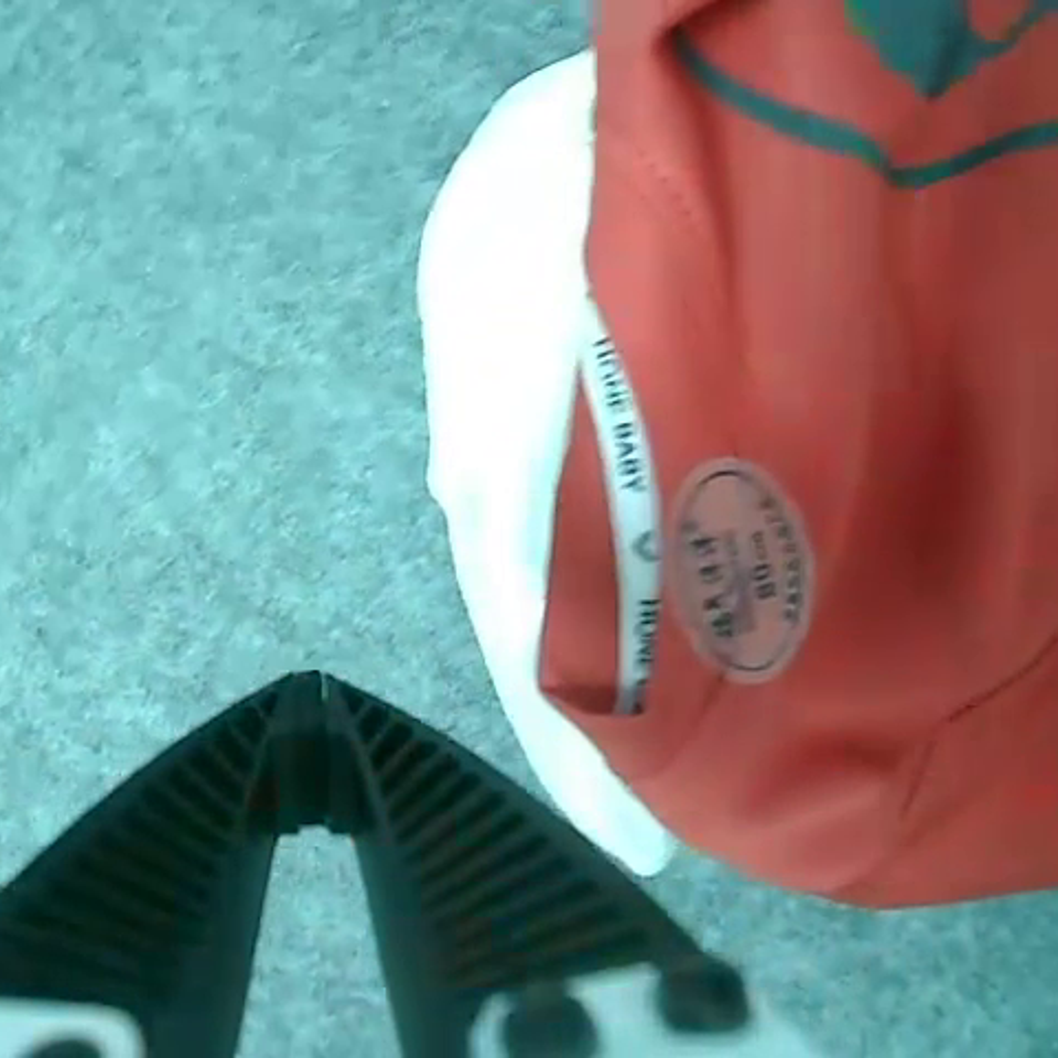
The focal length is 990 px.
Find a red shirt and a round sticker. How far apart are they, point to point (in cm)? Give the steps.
Red shirt: at (827, 331), depth ~ 16.4 cm
Round sticker: at (750, 569), depth ~ 16.2 cm
Offset across the image ~ 4.1 cm
Depth offset = 16.4 - 16.2 = 0.2 cm
Total distance = sqrt(offset across the image**2 + depth offset**2) = sqrt(4.1**2 + 0.2**2) = 4.1 cm
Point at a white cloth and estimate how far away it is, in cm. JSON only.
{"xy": [501, 422], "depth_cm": 19.5}
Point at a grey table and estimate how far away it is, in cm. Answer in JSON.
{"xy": [58, 331], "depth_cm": 23.1}
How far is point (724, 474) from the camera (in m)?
0.161
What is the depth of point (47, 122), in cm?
22.4
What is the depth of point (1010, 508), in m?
0.176
